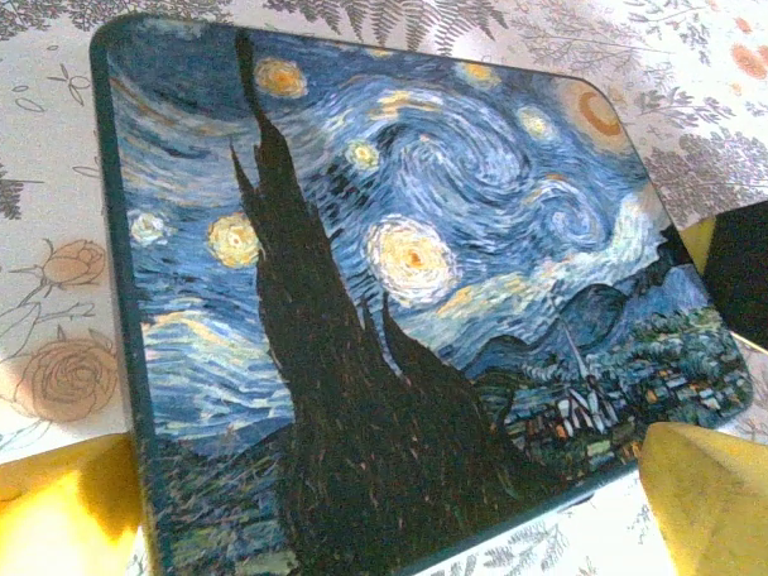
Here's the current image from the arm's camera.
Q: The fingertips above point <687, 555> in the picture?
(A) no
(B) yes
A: (B)
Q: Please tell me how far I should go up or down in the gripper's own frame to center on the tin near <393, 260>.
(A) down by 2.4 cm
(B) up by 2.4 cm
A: (B)
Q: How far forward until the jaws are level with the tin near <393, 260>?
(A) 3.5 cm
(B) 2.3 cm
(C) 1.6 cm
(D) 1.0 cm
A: (A)
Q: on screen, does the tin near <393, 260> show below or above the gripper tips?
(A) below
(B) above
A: (B)
